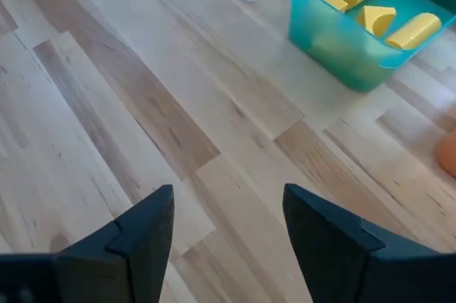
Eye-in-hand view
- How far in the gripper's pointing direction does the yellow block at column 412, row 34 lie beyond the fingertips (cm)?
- 19.3 cm
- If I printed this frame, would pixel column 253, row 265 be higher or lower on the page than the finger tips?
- lower
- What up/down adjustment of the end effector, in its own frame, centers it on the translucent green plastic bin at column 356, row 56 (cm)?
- 4.6 cm up
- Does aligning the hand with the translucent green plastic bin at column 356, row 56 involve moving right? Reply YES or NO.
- YES
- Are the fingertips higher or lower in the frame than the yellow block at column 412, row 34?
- lower
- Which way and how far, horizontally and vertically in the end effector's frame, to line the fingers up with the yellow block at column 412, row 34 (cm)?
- 18.7 cm to the right; 6.5 cm up
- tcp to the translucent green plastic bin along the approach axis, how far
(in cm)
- 16.4 cm
